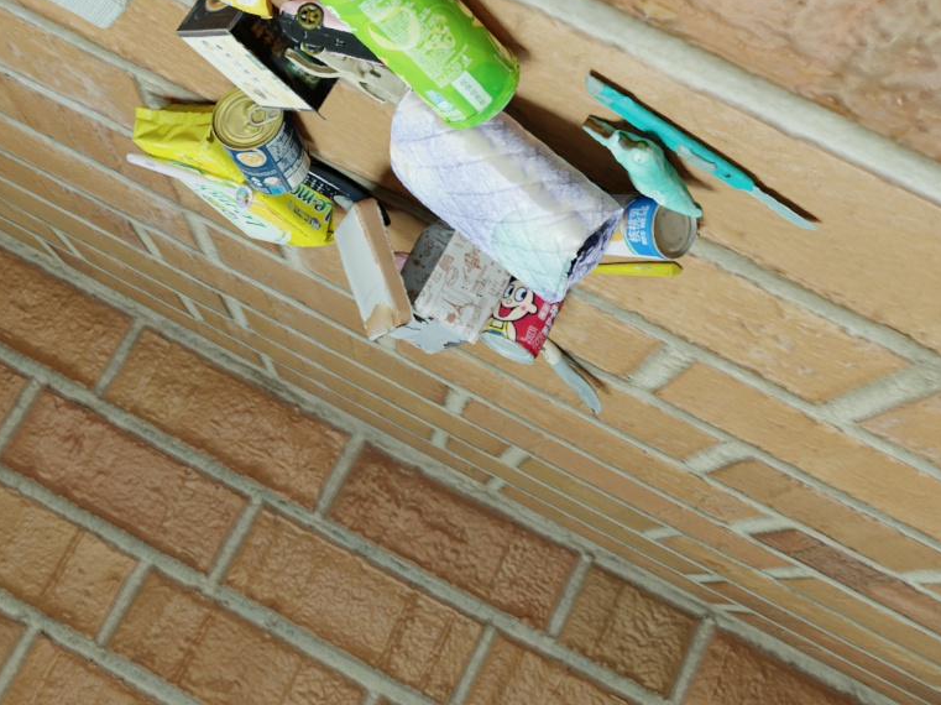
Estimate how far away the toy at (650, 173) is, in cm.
84.9
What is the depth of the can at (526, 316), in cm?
122.9
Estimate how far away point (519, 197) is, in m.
0.88
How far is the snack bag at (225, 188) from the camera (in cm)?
133.7
